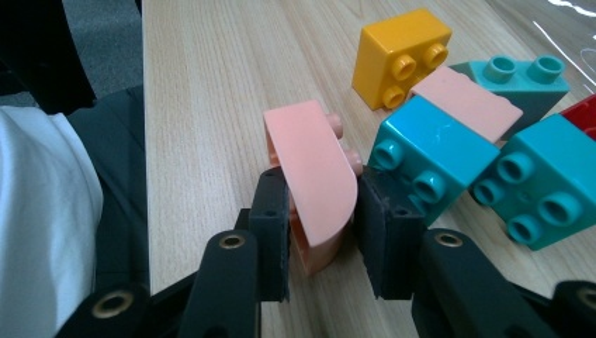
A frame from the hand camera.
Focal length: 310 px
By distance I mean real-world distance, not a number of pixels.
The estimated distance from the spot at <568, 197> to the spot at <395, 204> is 5.4 cm.
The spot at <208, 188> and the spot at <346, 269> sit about 6.1 cm from each other.
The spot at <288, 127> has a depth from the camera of 9.1 cm.
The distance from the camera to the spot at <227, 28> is 17.5 cm.
